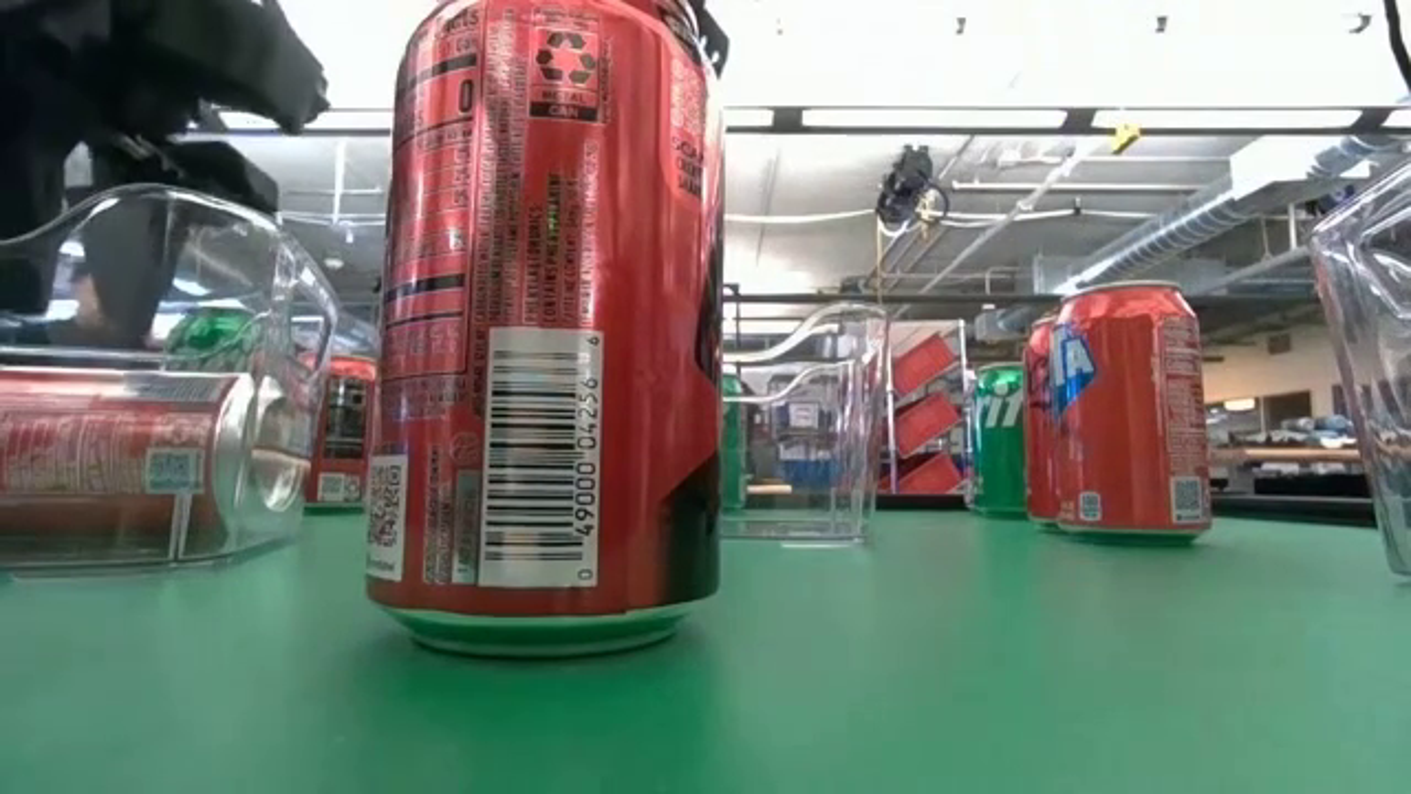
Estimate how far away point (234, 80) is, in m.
0.277
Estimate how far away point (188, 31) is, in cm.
26.4
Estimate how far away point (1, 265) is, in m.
0.243
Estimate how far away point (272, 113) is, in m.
0.302
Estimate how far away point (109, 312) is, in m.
0.298
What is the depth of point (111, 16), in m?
0.258
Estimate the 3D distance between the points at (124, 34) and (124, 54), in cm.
0.7
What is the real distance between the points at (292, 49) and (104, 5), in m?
0.058
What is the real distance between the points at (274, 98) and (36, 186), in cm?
8.3
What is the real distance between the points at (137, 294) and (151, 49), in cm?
9.7
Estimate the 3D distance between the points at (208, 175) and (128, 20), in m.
0.104
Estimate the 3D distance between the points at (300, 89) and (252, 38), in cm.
3.0
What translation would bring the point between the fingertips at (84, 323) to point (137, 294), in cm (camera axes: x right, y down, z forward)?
-0.1, -1.5, 2.7
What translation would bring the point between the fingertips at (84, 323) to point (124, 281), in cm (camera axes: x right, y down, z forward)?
-0.7, -2.0, 2.7
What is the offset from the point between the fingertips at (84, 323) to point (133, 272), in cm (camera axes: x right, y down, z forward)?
-0.4, -2.4, 2.9
